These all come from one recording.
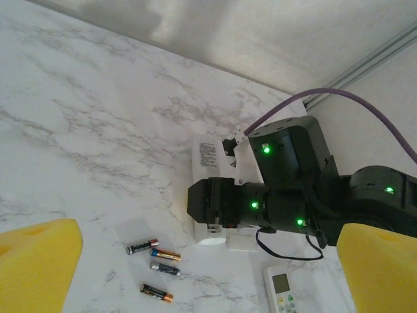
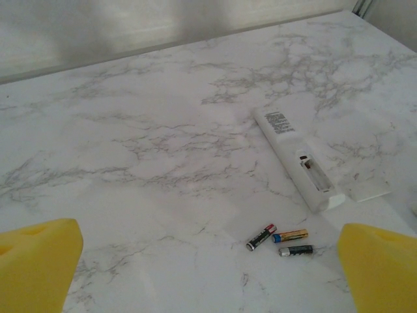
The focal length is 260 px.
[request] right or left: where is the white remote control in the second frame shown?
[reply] Right.
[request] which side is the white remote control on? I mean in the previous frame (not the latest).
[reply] Right.
